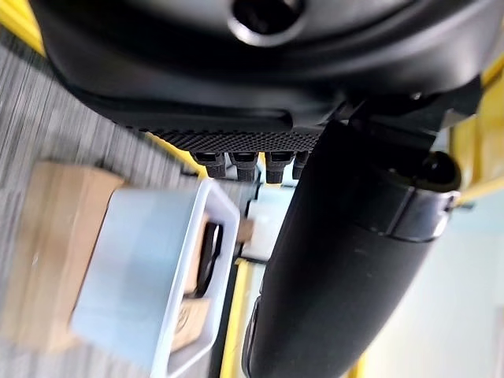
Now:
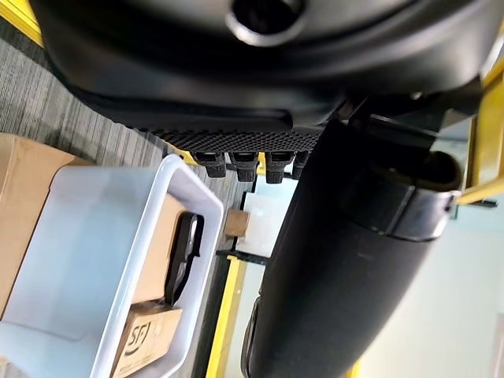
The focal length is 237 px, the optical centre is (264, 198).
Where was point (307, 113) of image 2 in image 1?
on the gripper
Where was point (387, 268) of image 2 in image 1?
on the gripper
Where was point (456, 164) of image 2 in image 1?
on the gripper
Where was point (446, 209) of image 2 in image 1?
on the gripper
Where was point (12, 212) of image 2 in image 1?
[83, 226]
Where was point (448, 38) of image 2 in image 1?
on the gripper
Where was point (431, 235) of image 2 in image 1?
on the gripper
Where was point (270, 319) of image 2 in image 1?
on the gripper
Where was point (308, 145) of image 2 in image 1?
on the gripper
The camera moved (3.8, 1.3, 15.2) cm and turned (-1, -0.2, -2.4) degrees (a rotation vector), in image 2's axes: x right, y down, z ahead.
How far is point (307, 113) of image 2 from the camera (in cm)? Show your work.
Match in image 1: it moves with the camera, so can't triangulate
Depth by eye ≈ 5.5 cm
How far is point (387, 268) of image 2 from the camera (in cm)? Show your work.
Match in image 1: it moves with the camera, so can't triangulate
Depth by eye ≈ 5.7 cm
